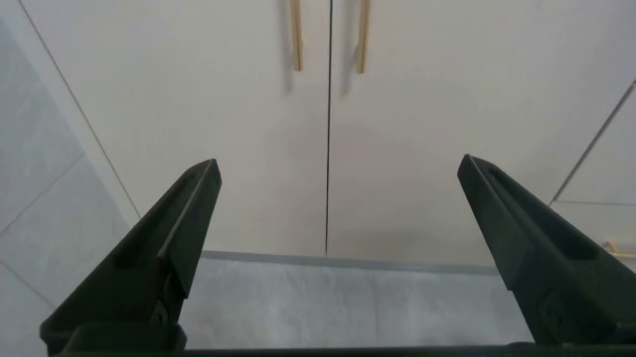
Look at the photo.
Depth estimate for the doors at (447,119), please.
It's about 18.1 inches away.
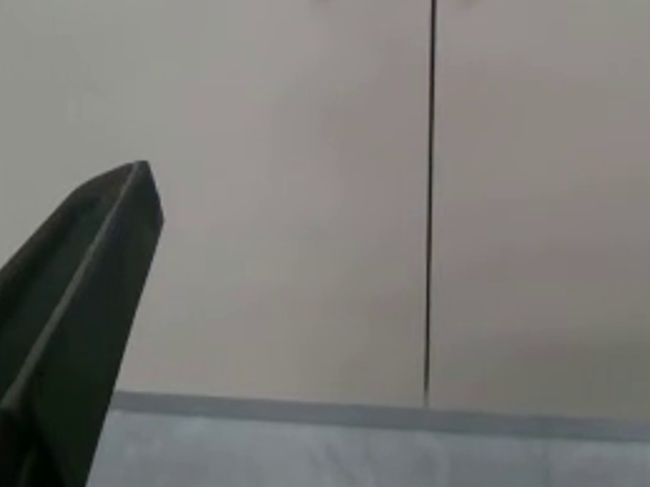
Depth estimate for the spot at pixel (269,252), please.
It's about 23.2 inches away.
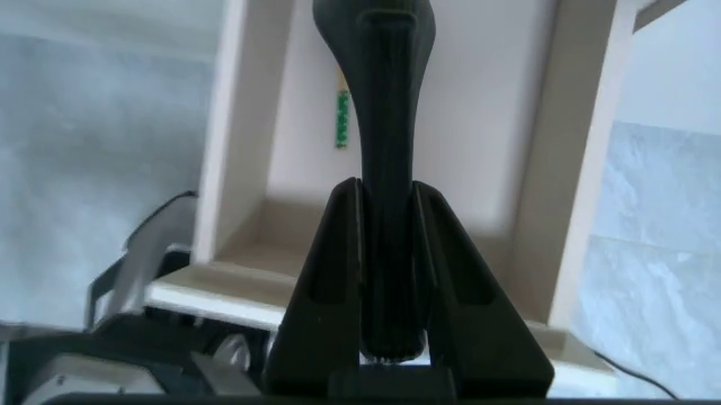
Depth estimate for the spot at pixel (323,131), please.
It's about 19.2 inches away.
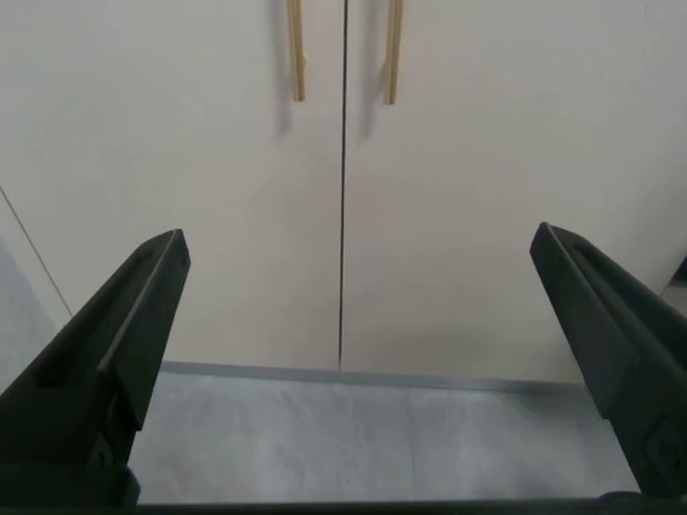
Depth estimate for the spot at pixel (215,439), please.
It's about 28.8 inches away.
